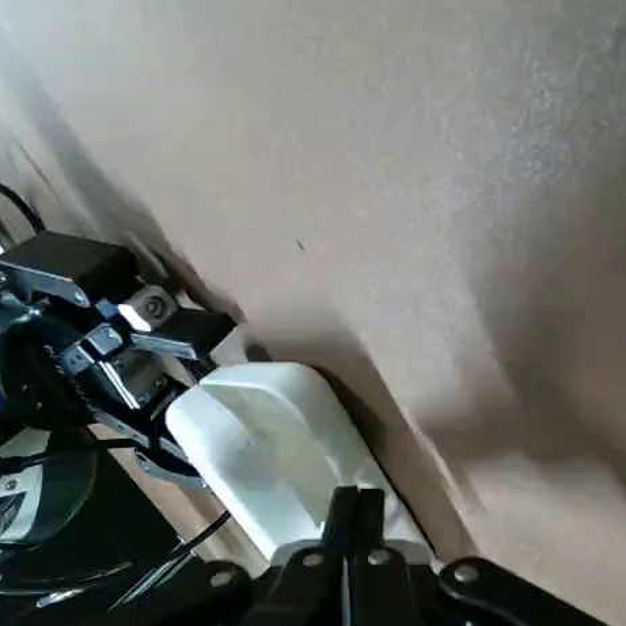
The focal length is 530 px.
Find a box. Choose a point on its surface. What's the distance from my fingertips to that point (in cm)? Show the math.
Where the fingertips would meet: at (362, 512), depth ≈ 15.6 cm
Box: at (268, 433), depth ≈ 17.2 cm
Forward = object depth - fingertip depth = 17.2 - 15.6 = 1.6 cm
Right of the fingertips ≈ -3.2 cm
Down from the fingertips ≈ -2.0 cm
Straight-line distance = sqrt(forward^2 + right^2 + down^2) = sqrt(1.6^2 + (-3.2)^2 + (-2.0)^2) = 4.1 cm
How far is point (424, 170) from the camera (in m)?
0.097
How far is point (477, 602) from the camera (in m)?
0.095
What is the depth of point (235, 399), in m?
0.174
